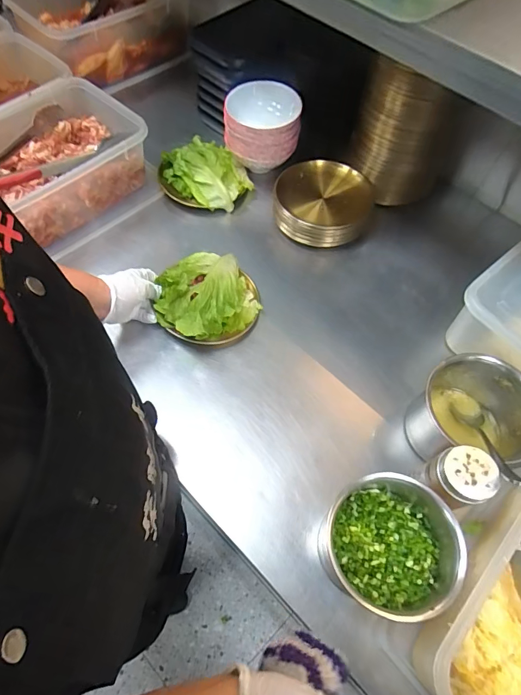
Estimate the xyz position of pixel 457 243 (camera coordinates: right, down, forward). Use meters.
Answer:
(0.357, -0.184, 0.788)

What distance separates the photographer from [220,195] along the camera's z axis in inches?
29.13

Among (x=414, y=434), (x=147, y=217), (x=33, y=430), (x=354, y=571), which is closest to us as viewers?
(x=33, y=430)

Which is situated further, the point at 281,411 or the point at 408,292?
the point at 408,292

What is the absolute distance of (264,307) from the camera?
2.166ft

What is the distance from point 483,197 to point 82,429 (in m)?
0.831

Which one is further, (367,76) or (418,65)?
(367,76)

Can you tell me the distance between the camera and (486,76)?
438 millimetres

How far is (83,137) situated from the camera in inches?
30.21

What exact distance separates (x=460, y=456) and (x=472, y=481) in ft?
0.085

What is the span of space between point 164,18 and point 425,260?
77.3cm

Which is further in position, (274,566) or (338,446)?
(338,446)

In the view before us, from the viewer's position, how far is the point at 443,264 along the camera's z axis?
2.381 ft

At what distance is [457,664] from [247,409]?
0.354 m

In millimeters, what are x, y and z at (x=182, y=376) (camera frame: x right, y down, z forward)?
(-117, 47, 581)

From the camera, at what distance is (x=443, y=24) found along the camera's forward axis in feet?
1.619

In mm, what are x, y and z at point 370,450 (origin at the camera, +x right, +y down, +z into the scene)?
(144, 141, 538)

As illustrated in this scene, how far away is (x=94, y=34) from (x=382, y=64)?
0.628 meters

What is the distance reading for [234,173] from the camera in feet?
2.526

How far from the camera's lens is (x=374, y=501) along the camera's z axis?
1.504ft

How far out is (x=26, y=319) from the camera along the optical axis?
8.66 inches

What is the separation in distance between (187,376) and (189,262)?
0.196 metres

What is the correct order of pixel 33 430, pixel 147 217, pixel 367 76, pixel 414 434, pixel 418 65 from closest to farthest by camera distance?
pixel 33 430, pixel 418 65, pixel 414 434, pixel 367 76, pixel 147 217
